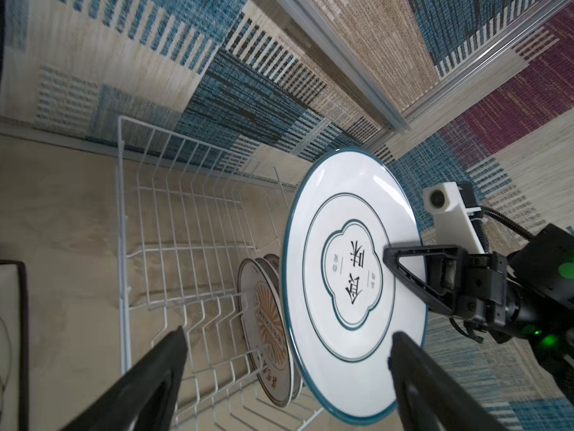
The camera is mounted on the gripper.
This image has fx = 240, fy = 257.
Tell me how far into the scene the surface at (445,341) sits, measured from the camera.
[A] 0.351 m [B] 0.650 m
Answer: [B]
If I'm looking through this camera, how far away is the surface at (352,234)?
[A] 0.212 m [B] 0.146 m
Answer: [A]
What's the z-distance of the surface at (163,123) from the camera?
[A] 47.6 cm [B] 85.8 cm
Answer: [A]
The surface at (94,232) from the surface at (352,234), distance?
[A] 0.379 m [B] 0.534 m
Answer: [A]
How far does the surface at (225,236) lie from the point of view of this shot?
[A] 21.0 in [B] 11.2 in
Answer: [A]
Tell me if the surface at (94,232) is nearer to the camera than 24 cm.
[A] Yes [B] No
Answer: [B]
